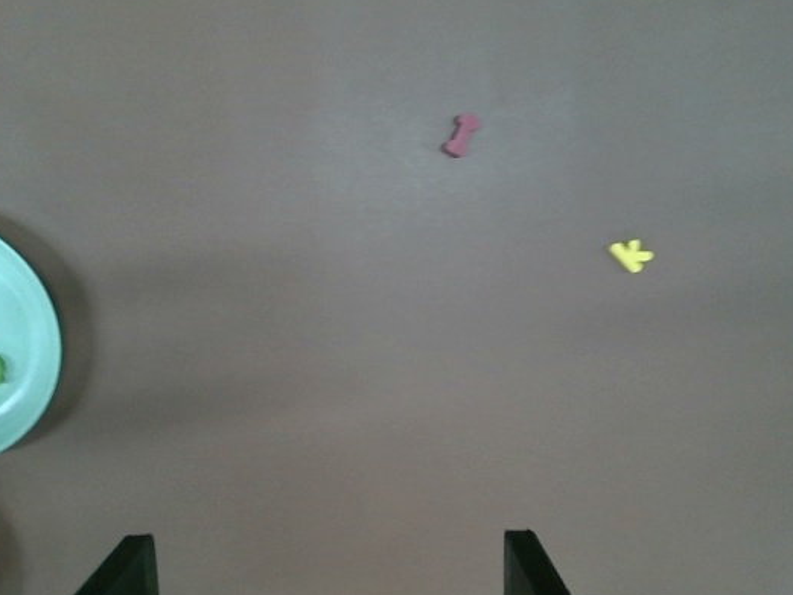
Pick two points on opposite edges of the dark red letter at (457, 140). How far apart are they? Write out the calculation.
Real size ~ 3.6 cm
Edges: (450, 155), (471, 114)
Apparent size = sqrt((471 - 450)**2 + (155 - 114)**2) = 46 px
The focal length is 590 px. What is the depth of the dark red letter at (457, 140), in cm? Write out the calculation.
Depth = focal length * real size / apparent size = 590 * 3.6 / 46 = 46.2 cm
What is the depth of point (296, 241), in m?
0.47
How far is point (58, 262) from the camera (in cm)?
45.4
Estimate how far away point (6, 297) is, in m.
0.45
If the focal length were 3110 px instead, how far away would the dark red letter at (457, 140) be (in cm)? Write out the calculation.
Depth = focal length * real size / apparent size = 3110 * 3.6 / 46 = 243.4 cm
